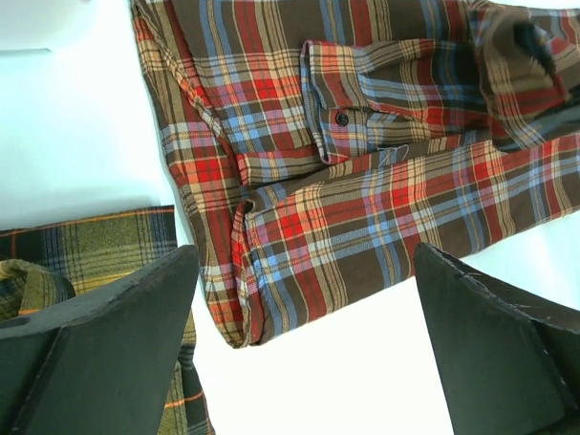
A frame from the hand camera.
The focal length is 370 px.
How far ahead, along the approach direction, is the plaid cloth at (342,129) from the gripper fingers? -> 17.9 centimetres
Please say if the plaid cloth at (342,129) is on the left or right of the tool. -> right
